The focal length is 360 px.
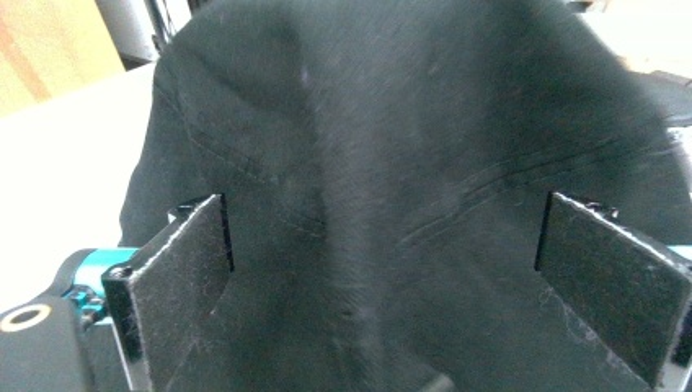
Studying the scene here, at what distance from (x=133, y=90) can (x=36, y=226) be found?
0.238 m

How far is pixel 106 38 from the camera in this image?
1.519 metres

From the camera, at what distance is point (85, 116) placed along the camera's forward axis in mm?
385

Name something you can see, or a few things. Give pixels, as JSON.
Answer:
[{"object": "dark fabric", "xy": [408, 147]}]

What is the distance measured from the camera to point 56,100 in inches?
18.07

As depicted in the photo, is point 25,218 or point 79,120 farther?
point 79,120

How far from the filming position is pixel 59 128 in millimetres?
369

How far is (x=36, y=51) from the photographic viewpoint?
1.342 m

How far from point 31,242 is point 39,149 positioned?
14.5 cm

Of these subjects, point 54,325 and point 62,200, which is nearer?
point 54,325

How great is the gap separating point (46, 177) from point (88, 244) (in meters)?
0.113

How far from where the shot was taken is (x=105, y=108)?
15.73 inches

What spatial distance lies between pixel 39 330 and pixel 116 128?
37.2 cm

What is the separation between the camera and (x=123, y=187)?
0.940 feet

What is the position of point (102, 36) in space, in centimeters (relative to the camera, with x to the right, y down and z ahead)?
(-104.1, -67.8, 150.3)

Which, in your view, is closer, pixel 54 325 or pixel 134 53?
pixel 54 325

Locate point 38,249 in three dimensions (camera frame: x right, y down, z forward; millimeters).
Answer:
(-208, 36, 238)

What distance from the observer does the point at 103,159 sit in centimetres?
31.9
